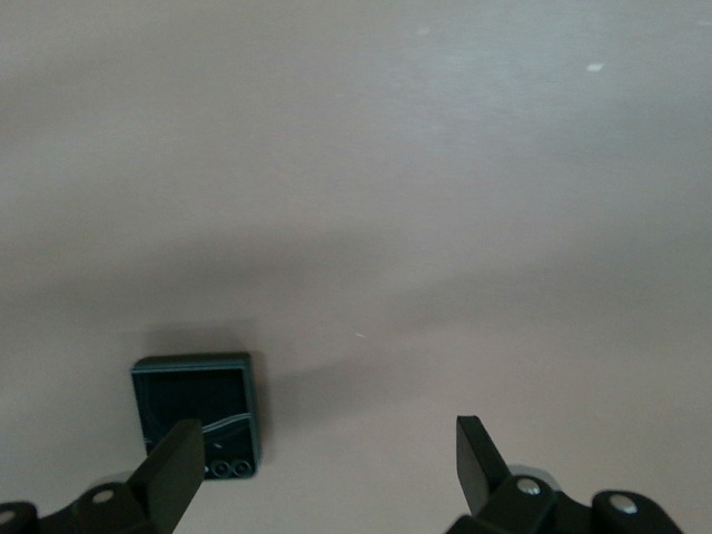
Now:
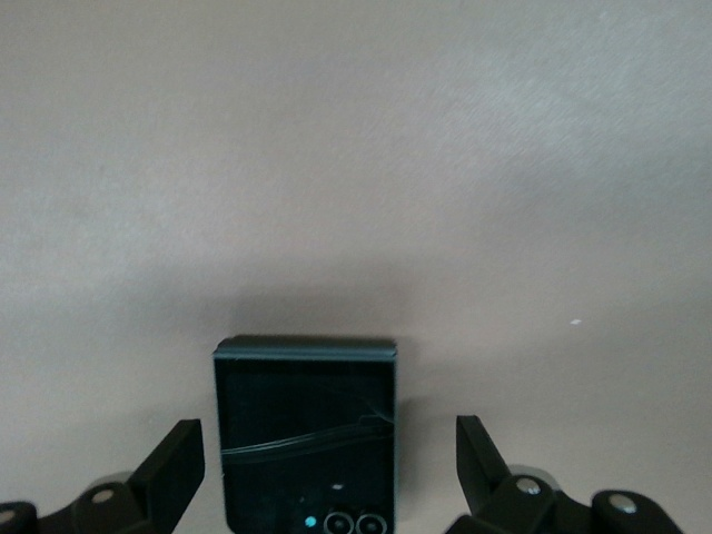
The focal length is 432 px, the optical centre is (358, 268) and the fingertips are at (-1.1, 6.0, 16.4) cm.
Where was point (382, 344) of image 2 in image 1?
[239, 357]
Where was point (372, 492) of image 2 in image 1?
[240, 446]
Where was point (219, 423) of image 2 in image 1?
[139, 415]
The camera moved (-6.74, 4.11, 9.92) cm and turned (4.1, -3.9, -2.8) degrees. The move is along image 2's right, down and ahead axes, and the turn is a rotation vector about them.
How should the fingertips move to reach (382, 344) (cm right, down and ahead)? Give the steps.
In image 1: (239, 357)
Lens distortion: small
Without the rotation = (239, 357) rotated by (-4.1, 3.9, 2.8) degrees = (263, 383)
Shift in x = 263 - 382 = -119 px
Pixels from centre = 263 - 358 = -95 px
Depth = (focal length * move right - pixels from centre * move ahead) / shift = (432 * (-6.74) - (-95) * 9.92) / (-119) = (-2911.68 - (-942.4)) / (-119) = -1969.28 / (-119) = 16.5 cm
Right of the camera = (x - centre x) * depth / focal length = (382 - 358) * 16.5 / 432 = 0.9 cm
Down from the camera = (y - centre y) * depth / focal length = (344 - 268) * 16.5 / 432 = 2.9 cm
From the fingertips = (right, down, depth) - fingertips = (0.9, 2.9, 16.5) - (-1.1, 6.0, 16.4) = (2.0, -3.1, 0.1) cm
If I closed now, would that point be between the fingertips? no
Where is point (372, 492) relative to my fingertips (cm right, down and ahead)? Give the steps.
In image 1: (240, 446)
Lens distortion: small
Without the rotation = (240, 446) rotated by (-4.1, 3.9, 2.8) degrees = (258, 474)
Shift in x = 258 - 372 = -114 px
Pixels from centre = 258 - 358 = -100 px
Depth = (focal length * move right - pixels from centre * move ahead) / shift = (432 * (-6.74) - (-100) * 9.92) / (-114) = (-2911.68 - (-992)) / (-114) = -1919.68 / (-114) = 16.8 cm
Right of the camera = (x - centre x) * depth / focal length = (372 - 358) * 16.8 / 432 = 0.5 cm
Down from the camera = (y - centre y) * depth / focal length = (492 - 268) * 16.8 / 432 = 8.7 cm
From the fingertips = (right, down, depth) - fingertips = (0.5, 8.7, 16.8) - (-1.1, 6.0, 16.4) = (1.6, 2.7, 0.4) cm
If I closed now, would that point be between the fingertips? no
